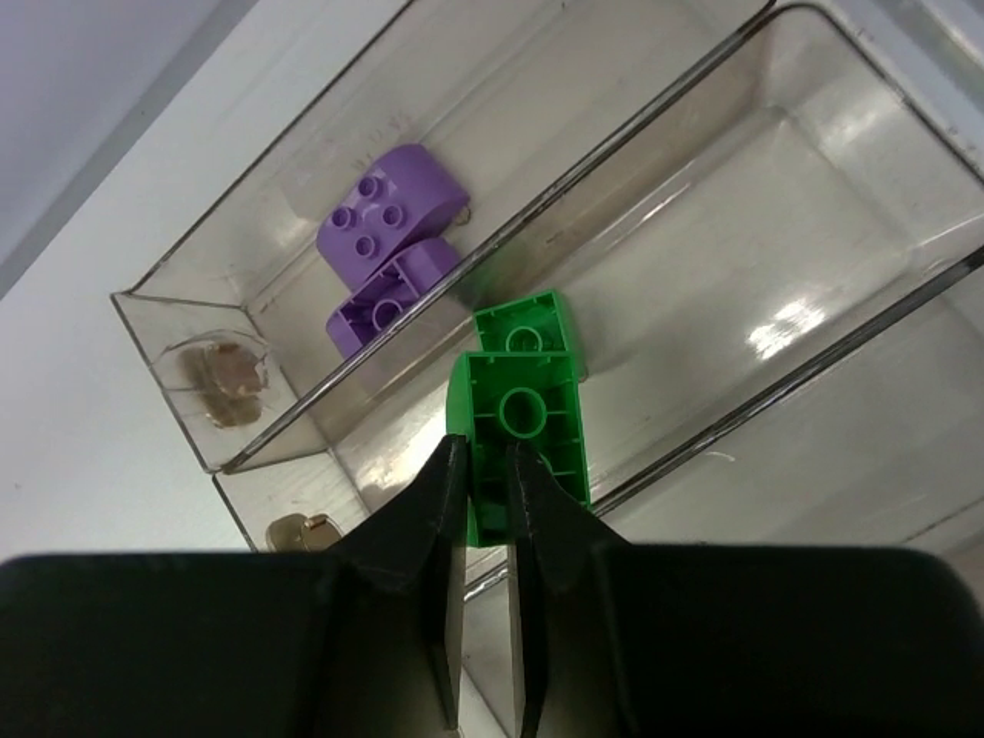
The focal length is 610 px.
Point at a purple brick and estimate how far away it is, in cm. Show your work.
Pixel: (405, 200)
Edges: (335, 269), (440, 165)
Apparent span = √((440 - 335)² + (269 - 165)²) = 148 px
Physical span ≈ 5.8 cm
Distance = focal length × physical span / apparent span = 610 × 5.8 / 148 = 23.9 cm
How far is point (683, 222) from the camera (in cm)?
21.5
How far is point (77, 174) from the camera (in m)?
0.34
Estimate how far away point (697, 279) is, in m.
0.21
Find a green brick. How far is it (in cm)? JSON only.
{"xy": [508, 395], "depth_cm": 14.0}
